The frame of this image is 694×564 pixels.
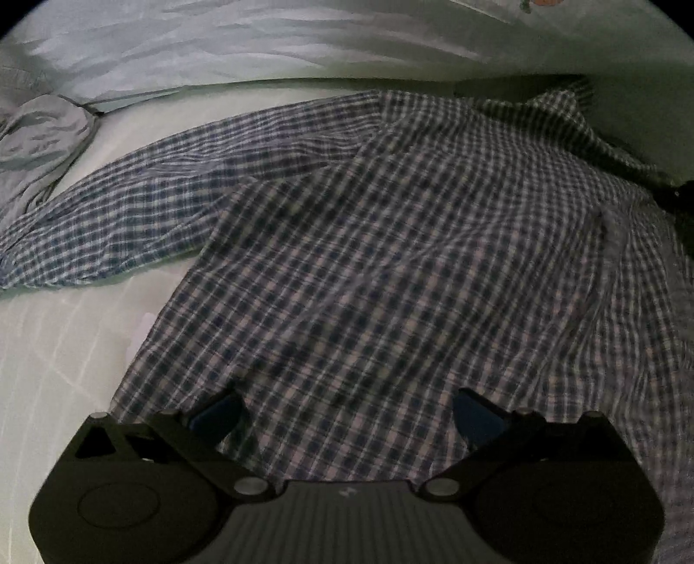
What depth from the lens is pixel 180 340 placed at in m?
0.151

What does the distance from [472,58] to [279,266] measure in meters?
0.278

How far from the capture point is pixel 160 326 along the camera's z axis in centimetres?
15.5

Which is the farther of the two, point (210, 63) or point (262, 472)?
point (210, 63)

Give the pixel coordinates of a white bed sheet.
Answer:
(57,356)

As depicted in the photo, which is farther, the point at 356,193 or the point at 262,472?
the point at 356,193

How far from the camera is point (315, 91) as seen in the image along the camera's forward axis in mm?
292

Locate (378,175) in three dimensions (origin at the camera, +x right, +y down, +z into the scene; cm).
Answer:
(1.6, -8.6, 19.7)

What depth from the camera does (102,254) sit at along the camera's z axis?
17.0cm

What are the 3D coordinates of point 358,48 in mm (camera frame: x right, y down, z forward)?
(5, -269, 253)

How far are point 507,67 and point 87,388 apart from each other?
43.4cm

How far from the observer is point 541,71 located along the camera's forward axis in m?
0.211

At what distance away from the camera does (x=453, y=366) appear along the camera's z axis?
144 mm

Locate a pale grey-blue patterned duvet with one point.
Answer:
(217, 48)

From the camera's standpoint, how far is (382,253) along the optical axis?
0.175 m

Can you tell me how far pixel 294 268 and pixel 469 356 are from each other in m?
0.103

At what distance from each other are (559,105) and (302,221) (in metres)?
0.276

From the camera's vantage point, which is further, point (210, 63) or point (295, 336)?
point (210, 63)

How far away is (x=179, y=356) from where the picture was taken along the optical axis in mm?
147

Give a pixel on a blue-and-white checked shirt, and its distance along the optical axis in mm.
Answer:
(391, 243), 179 mm
